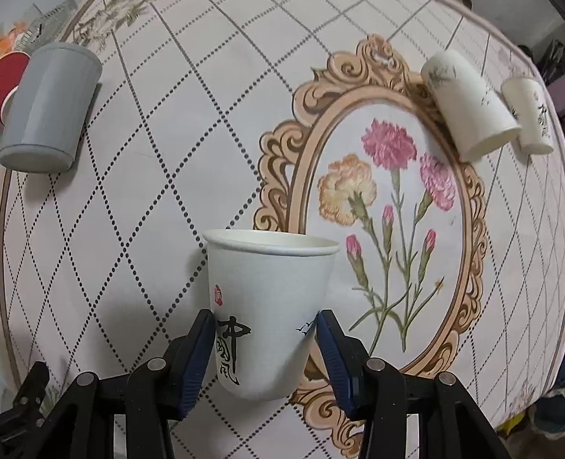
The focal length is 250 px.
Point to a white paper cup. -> 267,312
